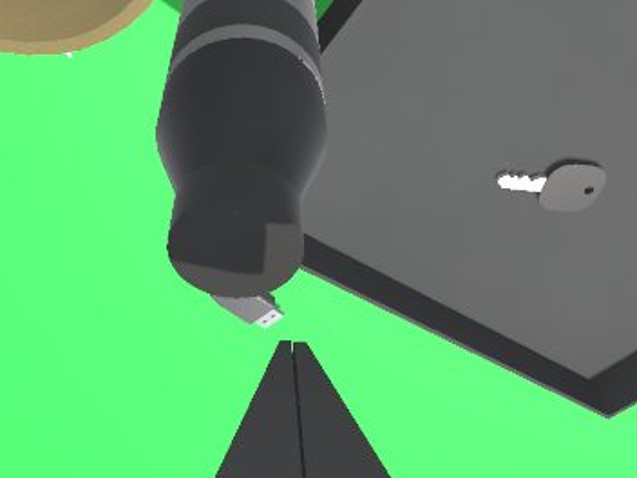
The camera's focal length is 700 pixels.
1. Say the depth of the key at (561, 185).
31.2 centimetres
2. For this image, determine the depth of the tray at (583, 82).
28.3 centimetres
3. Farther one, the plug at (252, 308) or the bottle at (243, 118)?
the plug
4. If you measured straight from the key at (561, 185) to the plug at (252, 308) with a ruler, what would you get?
15.4 centimetres
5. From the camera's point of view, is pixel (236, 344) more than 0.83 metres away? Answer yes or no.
no
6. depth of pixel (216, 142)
15.7 centimetres
